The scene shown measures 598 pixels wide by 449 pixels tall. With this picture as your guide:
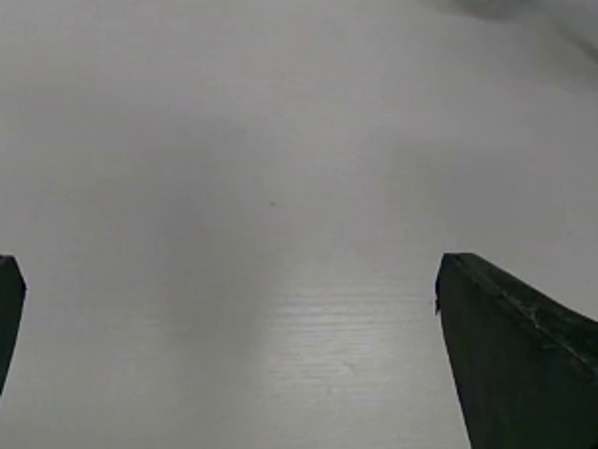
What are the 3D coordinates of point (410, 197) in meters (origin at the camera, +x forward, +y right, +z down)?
(0.420, 0.060, -0.015)

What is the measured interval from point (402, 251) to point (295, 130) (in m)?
0.09

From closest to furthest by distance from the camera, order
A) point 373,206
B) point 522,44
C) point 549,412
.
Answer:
1. point 549,412
2. point 373,206
3. point 522,44

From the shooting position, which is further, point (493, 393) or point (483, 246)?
point (483, 246)

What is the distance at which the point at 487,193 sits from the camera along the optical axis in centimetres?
44.2

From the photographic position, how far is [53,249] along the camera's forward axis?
1.099 ft

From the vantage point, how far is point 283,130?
1.304ft

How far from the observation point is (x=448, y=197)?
43.0 centimetres

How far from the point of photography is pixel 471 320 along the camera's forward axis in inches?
5.24

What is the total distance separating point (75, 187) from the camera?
345mm

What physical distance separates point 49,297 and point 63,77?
104mm

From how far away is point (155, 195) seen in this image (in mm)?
361

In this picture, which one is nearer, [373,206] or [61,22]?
[61,22]

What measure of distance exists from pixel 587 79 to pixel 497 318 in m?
0.42

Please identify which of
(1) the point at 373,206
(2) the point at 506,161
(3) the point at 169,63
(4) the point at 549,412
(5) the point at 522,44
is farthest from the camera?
(5) the point at 522,44

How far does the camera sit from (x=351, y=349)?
1.258 feet

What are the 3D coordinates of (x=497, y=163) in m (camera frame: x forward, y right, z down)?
(0.450, 0.114, -0.036)

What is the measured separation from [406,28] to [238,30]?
0.11m

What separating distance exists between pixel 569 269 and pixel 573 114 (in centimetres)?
10.2

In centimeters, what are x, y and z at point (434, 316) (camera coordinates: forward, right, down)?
(40.7, 7.0, 4.8)

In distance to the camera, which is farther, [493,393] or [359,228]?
[359,228]

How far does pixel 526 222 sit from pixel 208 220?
0.627 ft

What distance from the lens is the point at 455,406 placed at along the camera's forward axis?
1.310ft
